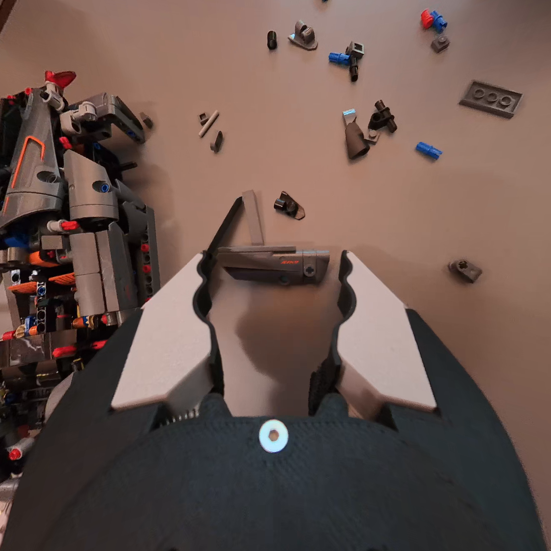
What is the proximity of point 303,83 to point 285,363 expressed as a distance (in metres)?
0.205

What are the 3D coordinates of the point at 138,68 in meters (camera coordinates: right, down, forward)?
(-0.120, -0.182, 0.203)

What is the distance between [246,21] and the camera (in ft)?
0.624

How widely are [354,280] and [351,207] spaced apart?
75 millimetres

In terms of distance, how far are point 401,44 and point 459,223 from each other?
13.6cm

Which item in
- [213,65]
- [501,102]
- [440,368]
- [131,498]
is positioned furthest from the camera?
[213,65]

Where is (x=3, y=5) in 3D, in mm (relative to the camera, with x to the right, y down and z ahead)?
(-286, -284, 243)

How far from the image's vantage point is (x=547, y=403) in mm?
127

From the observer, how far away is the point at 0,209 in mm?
128

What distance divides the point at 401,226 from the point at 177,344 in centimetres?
14.8

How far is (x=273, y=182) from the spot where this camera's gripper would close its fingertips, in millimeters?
56

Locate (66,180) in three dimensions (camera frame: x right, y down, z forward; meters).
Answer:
(-0.130, -0.059, 0.143)

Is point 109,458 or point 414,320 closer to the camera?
point 109,458

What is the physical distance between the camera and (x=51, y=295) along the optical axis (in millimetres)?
153

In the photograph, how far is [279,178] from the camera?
0.170 metres

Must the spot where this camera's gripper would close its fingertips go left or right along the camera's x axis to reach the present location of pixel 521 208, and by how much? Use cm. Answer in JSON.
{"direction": "right", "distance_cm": 15.0}

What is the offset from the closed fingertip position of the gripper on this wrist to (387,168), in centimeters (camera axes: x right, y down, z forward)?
(7.6, -5.7, 0.6)

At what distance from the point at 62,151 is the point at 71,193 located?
0.039 meters

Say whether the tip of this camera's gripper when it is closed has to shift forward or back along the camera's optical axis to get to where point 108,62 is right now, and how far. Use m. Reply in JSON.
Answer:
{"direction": "forward", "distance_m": 0.058}

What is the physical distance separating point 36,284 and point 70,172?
0.077m

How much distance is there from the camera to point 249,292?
16.4 cm

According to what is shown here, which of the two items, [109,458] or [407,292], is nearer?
[109,458]

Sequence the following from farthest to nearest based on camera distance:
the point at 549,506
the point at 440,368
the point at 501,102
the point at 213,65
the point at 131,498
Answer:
the point at 213,65 → the point at 501,102 → the point at 549,506 → the point at 440,368 → the point at 131,498

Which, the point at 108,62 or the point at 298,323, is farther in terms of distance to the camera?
the point at 108,62

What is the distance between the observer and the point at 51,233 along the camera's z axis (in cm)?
13.9

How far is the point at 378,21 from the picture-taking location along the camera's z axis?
17.0 centimetres

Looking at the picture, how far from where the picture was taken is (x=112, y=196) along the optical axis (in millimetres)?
147
